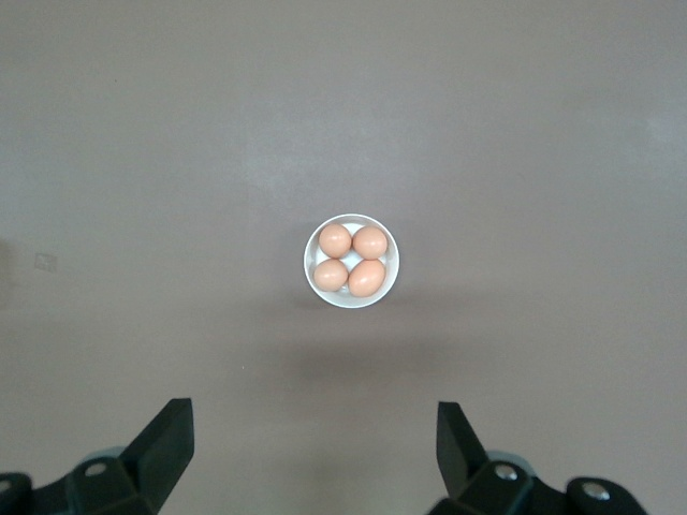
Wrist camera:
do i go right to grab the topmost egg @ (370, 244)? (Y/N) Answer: Y
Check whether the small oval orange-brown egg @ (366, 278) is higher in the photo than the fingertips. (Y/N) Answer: Y
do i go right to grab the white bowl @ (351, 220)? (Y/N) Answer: Y
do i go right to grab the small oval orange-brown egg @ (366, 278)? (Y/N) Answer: Y
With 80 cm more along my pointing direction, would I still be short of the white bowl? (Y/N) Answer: N
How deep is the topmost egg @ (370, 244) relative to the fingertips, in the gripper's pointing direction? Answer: roughly 35.9 cm
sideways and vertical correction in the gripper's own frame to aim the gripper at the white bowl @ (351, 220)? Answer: 2.1 cm to the right, 6.6 cm up
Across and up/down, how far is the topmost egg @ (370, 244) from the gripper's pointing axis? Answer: 4.5 cm to the right, 3.7 cm up
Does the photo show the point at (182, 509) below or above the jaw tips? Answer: below
